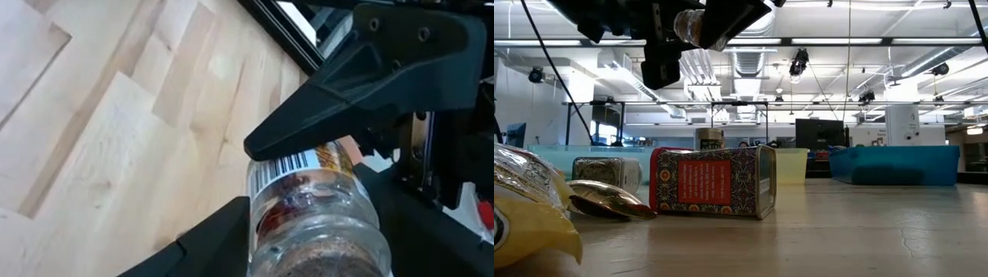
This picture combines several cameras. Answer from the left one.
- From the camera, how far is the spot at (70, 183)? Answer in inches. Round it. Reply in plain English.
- The z-distance from the camera to the spot at (70, 183) is 10 inches.
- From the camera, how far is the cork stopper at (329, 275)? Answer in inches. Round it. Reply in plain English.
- The z-distance from the camera to the cork stopper at (329, 275) is 3 inches.
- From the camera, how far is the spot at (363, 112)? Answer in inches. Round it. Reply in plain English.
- The z-distance from the camera to the spot at (363, 112) is 5 inches.
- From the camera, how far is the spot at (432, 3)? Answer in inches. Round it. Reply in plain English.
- The z-distance from the camera to the spot at (432, 3) is 5 inches.
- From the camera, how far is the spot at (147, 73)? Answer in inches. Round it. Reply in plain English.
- The z-distance from the camera to the spot at (147, 73) is 14 inches.
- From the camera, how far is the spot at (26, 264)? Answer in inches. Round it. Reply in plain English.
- The z-distance from the camera to the spot at (26, 264) is 9 inches.
